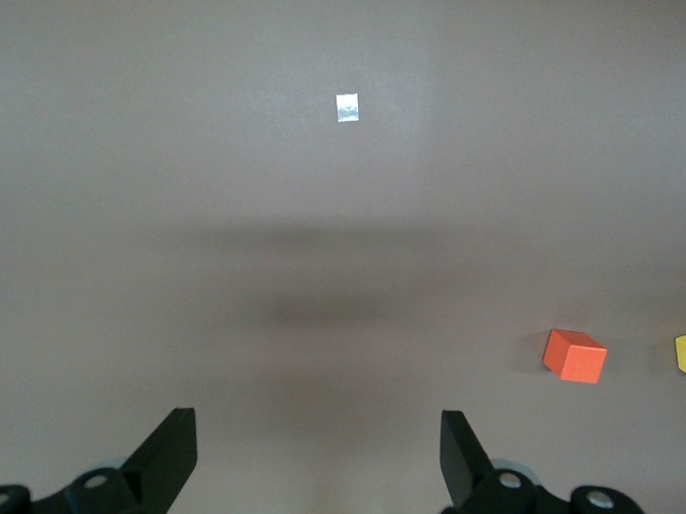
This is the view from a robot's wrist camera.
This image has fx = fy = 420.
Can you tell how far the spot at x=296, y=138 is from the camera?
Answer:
Approximately 0.480 meters
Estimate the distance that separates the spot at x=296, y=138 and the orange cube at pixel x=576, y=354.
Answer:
Approximately 0.432 meters
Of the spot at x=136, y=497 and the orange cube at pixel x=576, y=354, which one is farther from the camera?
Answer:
The orange cube at pixel x=576, y=354
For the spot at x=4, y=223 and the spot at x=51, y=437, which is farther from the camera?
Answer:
The spot at x=51, y=437
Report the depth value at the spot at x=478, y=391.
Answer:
Approximately 0.576 meters
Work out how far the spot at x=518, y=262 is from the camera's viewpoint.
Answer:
Approximately 0.530 meters
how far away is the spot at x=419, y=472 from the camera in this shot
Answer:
Approximately 0.608 meters
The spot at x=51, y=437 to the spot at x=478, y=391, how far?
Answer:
Approximately 0.594 meters
